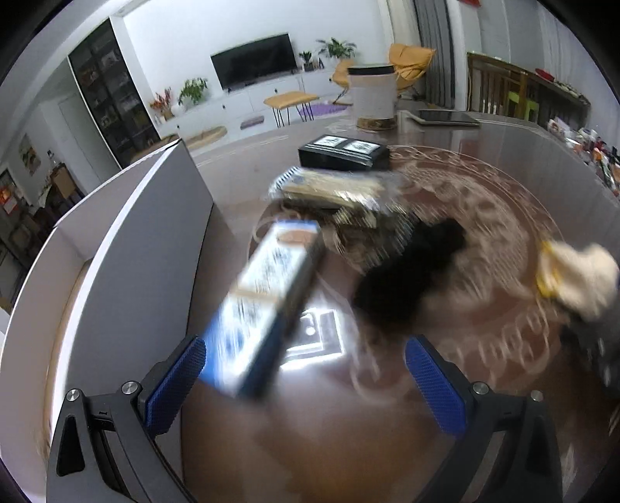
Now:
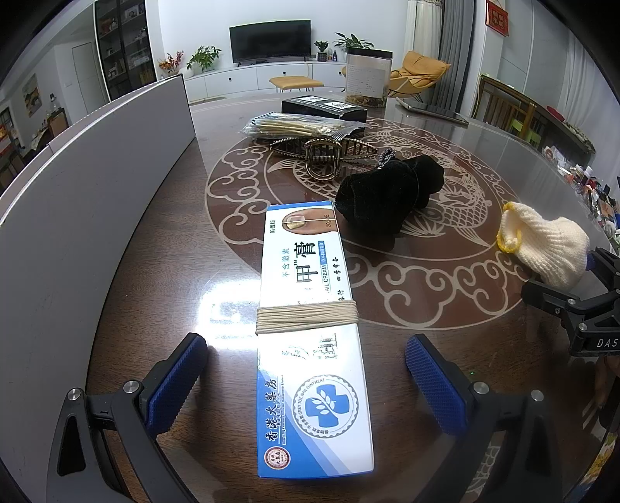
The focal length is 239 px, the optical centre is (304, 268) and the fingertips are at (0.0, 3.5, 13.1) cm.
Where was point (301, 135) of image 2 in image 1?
[338, 204]
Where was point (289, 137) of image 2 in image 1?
[324, 206]
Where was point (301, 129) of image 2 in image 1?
[338, 199]
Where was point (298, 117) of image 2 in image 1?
[327, 177]
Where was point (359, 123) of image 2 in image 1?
[395, 176]
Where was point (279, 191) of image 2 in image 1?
[328, 276]
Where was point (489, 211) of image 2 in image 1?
[527, 248]
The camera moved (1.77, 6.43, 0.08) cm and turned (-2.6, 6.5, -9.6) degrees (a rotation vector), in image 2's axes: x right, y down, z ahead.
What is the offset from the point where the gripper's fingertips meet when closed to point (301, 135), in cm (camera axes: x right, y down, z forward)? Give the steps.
In image 1: (338, 204)
Lens distortion: too large to triangulate
Estimated depth ≈ 19.6 cm
Right of the camera ≈ -0.3 cm
Down from the camera ≈ -12.3 cm
From the fingertips = (right, down, depth) - fingertips = (-0.3, -12.3, 19.6) - (0.0, 3.5, 13.1) = (-0.3, -15.8, 6.5) cm
Is that point where the fingertips would close? no
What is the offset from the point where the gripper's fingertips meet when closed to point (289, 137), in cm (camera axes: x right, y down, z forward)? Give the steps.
In image 1: (324, 206)
Lens distortion: too large to triangulate
Estimated depth ≈ 20.8 cm
Right of the camera ≈ -1.4 cm
Down from the camera ≈ -12.8 cm
From the fingertips = (right, down, depth) - fingertips = (-1.4, -12.8, 20.8) - (0.0, 3.5, 13.1) = (-1.4, -16.3, 7.7) cm
Is that point where the fingertips would close? no
